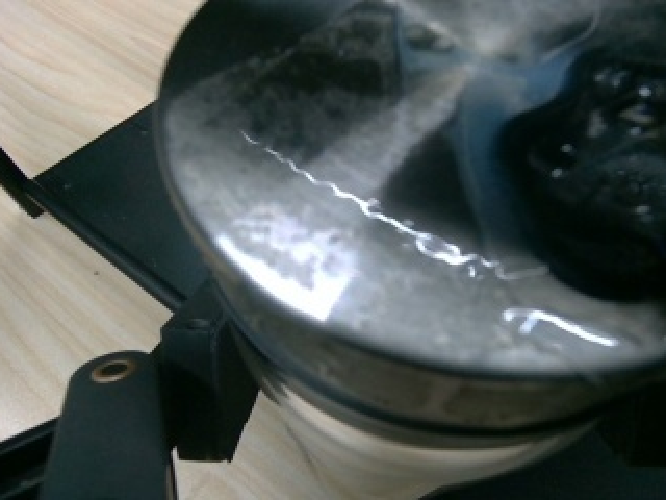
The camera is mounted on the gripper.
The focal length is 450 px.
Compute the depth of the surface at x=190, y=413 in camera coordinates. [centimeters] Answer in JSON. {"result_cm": 7.4}
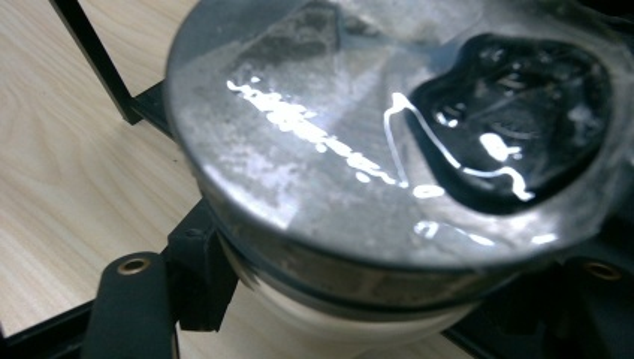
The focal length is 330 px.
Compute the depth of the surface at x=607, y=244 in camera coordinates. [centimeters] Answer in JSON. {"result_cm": 17.2}
